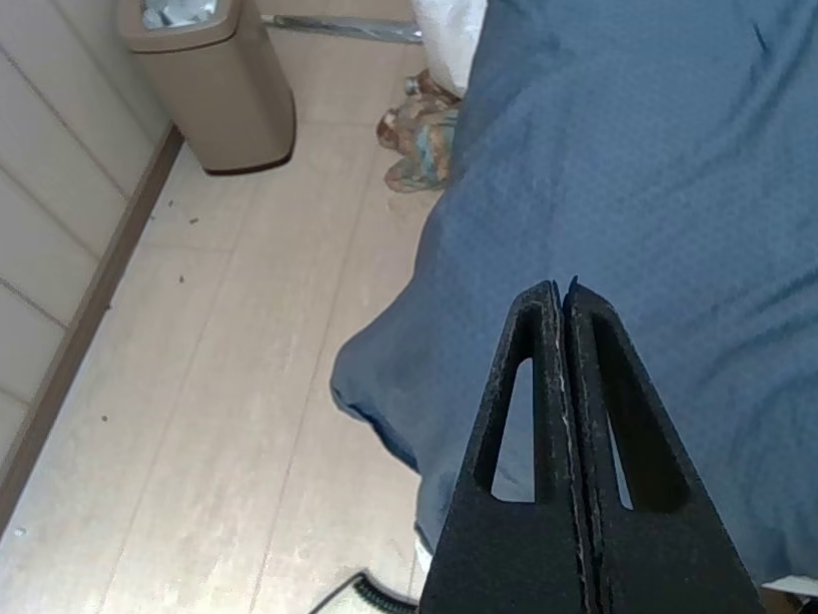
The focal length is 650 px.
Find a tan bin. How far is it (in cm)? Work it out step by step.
Position in the image: (209, 62)
Endpoints: (157, 90), (270, 45)
Size in the image = √((270 - 157)² + (90 - 45)²) = 122 px
Real size ≈ 21.8 cm
Depth = focal length · real size / size in the image = 650 · 21.8 / 122 = 116.1 cm
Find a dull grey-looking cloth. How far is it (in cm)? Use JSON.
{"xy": [806, 147], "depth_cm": 40.8}
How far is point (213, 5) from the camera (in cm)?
107.9
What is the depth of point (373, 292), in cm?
123.5
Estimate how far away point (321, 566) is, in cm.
103.3
